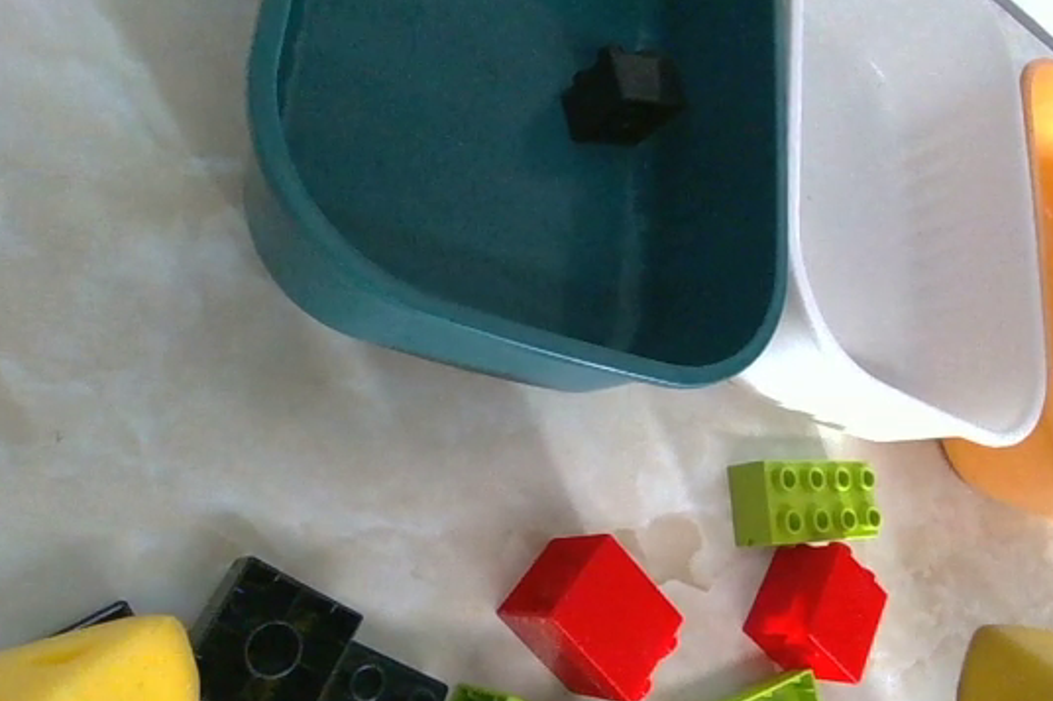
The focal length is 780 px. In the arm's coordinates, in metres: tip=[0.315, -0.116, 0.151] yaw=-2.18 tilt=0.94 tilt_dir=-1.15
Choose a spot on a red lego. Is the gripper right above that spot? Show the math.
Red lego: at (586, 607)
Where the gripper would land: (296, 641)
Offset right in the picture ≈ 0.076 m
Offset up in the picture ≈ 0.009 m
Picture right, in the arm's axes = (cos(yaw), sin(yaw)) = (cos(-2.18), sin(-2.18)) = (-0.572, -0.820)
Picture up, in the arm's axes = (-sin(yaw), cos(yaw)) = (0.820, -0.572)
Move = offset right × picture right + offset up × picture up = 0.076 × (-0.572, -0.820) + 0.009 × (0.820, -0.572) = (-0.036, -0.067) m
Target = tip + move = (0.315, -0.116) + (-0.036, -0.067) = (0.279, -0.183) m
Length of the move = √((-0.036)² + (-0.067)²) = 0.076 m
Lined up (within 0.02 m)? 0.076 ≥ 0.02, so no
